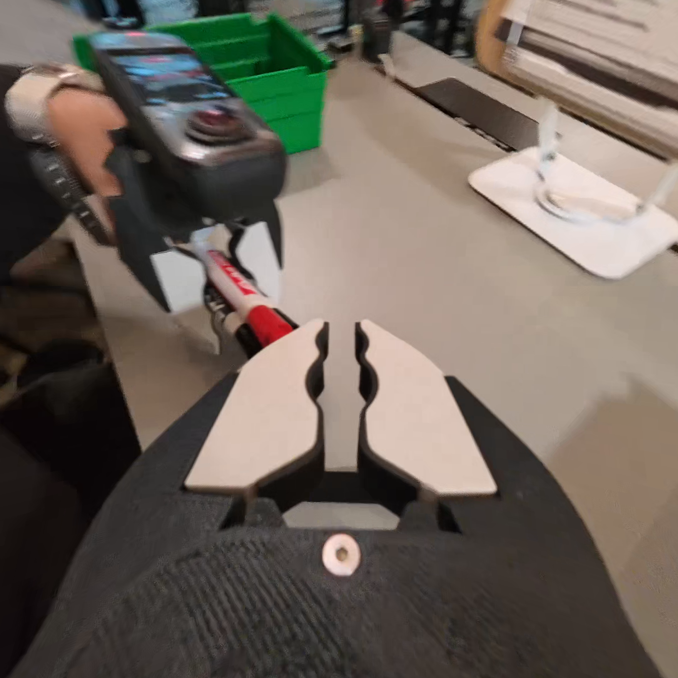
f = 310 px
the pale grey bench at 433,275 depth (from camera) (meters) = 0.342
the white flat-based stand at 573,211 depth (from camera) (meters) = 0.382
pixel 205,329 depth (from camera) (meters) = 0.230
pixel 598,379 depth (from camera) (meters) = 0.276
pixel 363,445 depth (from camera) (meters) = 0.074
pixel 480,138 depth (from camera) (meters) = 0.491
